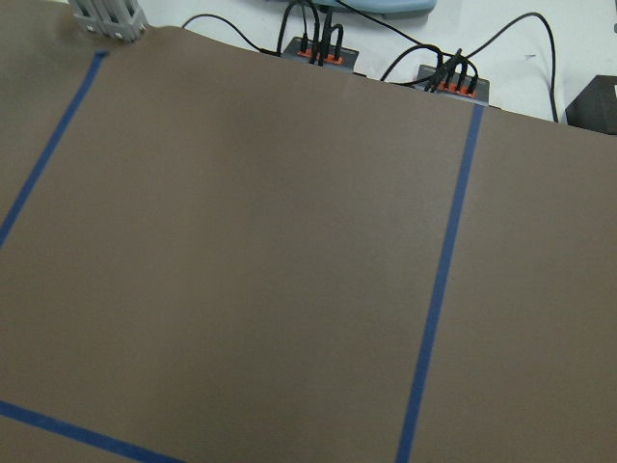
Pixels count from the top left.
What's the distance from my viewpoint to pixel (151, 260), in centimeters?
40.2cm
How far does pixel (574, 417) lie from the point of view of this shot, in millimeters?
361mm
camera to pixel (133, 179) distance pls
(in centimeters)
42.9cm
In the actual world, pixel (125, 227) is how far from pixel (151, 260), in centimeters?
4.3cm
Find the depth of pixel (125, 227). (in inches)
16.3in
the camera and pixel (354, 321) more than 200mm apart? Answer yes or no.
yes
